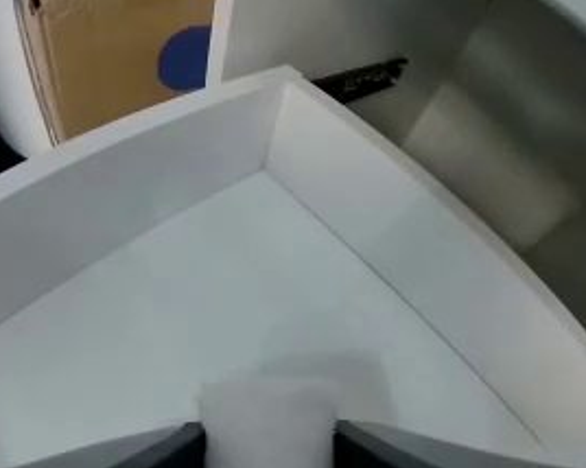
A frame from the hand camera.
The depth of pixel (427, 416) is 0.18 m.
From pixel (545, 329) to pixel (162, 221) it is 0.24 m.
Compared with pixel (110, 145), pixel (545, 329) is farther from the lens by 0.03 m.
